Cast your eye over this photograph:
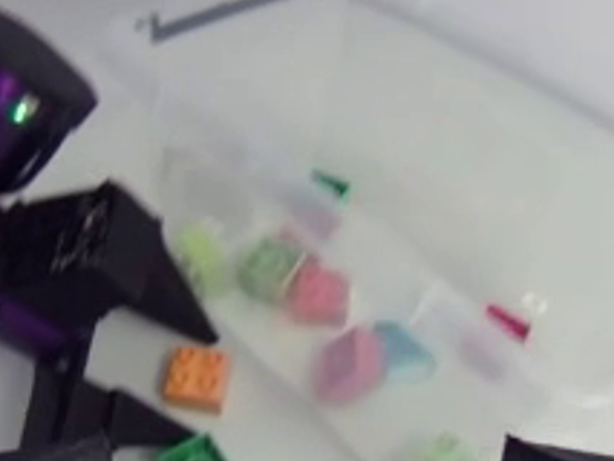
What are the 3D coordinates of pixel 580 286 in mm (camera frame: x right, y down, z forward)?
(161, 31, 362)

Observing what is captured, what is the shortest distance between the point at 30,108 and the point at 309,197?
107mm

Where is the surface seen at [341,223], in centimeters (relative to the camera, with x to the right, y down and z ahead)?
(1.2, -0.3, 23.0)

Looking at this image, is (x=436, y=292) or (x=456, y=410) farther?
(x=456, y=410)

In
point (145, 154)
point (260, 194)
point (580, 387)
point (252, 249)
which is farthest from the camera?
point (145, 154)

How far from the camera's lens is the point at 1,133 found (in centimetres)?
21.9

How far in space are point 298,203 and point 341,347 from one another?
0.090 metres

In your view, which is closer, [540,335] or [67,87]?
[67,87]

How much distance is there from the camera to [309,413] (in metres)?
0.363

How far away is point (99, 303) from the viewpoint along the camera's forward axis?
25.5 cm

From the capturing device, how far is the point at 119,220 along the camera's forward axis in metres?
0.253

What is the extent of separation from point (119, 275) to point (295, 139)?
0.236 m

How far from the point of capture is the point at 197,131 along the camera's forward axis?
0.274m

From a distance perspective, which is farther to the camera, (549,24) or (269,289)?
(549,24)

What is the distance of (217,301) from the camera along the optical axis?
38.8 centimetres

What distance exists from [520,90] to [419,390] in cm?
18.3

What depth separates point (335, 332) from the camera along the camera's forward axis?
0.301m

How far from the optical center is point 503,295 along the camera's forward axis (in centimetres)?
41.2

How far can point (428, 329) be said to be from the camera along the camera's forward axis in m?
0.228

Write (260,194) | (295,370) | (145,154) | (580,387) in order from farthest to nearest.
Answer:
(145,154) → (295,370) → (260,194) → (580,387)

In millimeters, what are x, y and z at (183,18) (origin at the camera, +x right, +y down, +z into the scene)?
(-67, -117, 342)

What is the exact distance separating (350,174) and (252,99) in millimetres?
98

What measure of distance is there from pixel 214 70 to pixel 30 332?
18.9 centimetres
